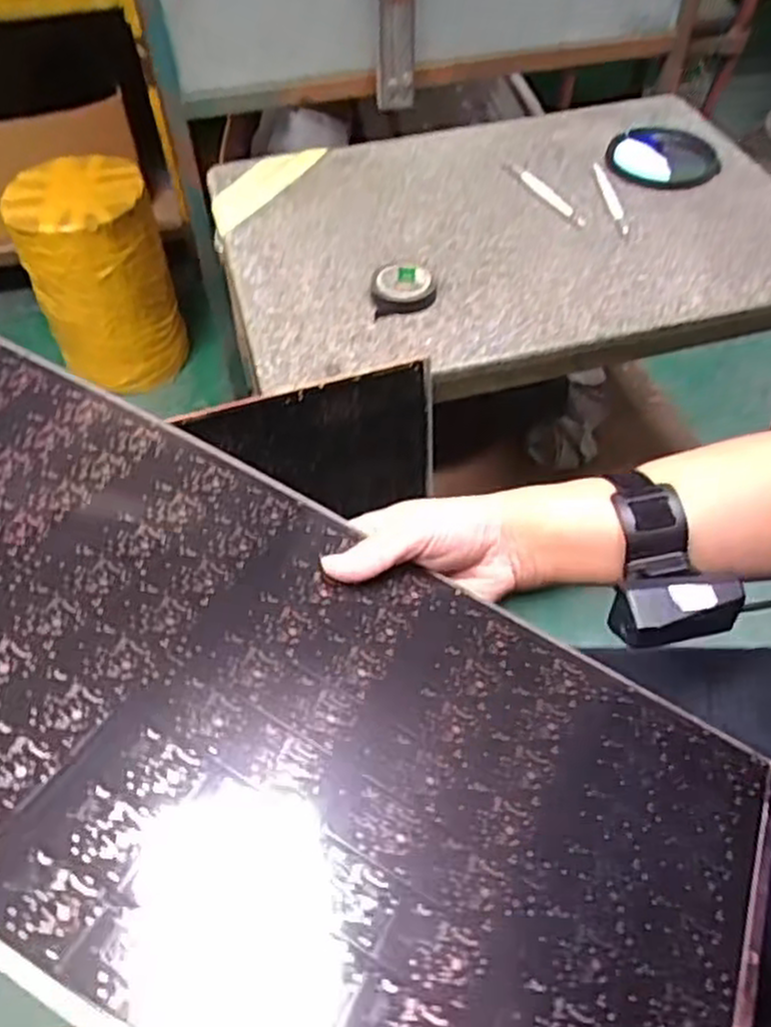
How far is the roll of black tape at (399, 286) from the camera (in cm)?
76.6
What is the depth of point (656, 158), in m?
0.926
